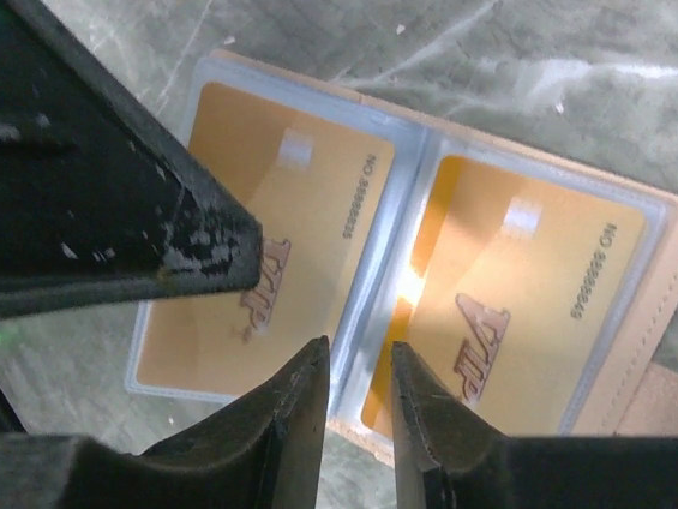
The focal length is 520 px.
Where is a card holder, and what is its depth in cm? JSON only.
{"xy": [519, 267], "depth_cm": 14.1}
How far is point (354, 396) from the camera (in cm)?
16.7
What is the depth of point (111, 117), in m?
0.074
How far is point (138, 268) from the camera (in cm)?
8.0
